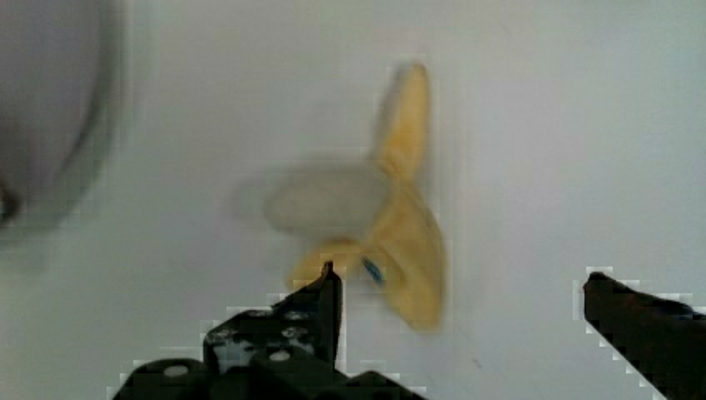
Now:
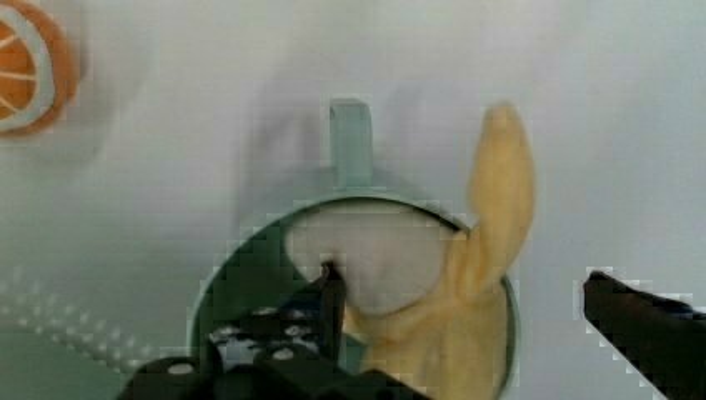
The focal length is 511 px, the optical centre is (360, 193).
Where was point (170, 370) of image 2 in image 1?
on the gripper
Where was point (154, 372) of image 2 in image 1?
on the gripper
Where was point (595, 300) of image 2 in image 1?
on the gripper
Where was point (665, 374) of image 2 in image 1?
on the gripper
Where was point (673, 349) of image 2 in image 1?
on the gripper
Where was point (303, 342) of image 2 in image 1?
on the gripper
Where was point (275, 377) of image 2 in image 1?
on the gripper
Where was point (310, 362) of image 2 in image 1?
on the gripper
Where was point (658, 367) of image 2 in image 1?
on the gripper
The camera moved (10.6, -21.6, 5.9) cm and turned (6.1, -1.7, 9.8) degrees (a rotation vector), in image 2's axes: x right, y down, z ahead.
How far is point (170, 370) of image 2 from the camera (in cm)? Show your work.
Match in image 1: it moves with the camera, so can't triangulate
Depth ~ 9.5 cm
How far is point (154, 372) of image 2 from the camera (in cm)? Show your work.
Match in image 1: it moves with the camera, so can't triangulate
Depth ~ 9.5 cm
